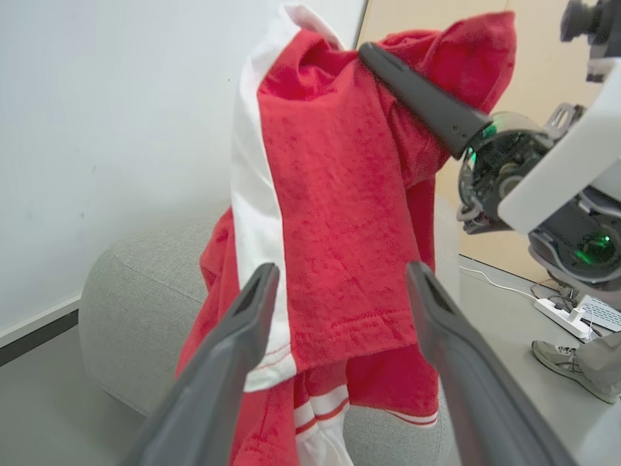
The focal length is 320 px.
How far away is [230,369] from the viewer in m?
0.074

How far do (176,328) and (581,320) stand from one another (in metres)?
1.523

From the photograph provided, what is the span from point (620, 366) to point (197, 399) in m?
1.157

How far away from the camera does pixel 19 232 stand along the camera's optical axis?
1.822 ft

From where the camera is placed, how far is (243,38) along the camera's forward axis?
878 mm

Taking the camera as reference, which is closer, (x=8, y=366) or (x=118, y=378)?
(x=118, y=378)

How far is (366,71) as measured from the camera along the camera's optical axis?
18.2 centimetres

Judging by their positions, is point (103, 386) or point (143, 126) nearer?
point (103, 386)

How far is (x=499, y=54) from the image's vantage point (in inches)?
5.89

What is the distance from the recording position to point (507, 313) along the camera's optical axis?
3.956ft

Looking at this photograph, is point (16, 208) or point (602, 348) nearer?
point (16, 208)

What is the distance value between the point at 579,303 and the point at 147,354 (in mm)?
1618

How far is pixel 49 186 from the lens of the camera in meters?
0.576

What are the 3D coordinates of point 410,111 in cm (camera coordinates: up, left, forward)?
(6.8, -5.6, 17.5)

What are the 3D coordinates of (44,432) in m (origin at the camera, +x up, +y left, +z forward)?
(-0.326, 0.436, 0.506)

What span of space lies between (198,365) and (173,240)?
456 millimetres

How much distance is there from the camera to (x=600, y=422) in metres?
0.766

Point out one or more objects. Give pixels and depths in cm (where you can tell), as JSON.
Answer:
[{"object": "seat", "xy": [133, 285], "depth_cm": 43.0}, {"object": "power strip", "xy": [565, 317], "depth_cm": 117.7}, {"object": "clothing", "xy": [334, 195]}]
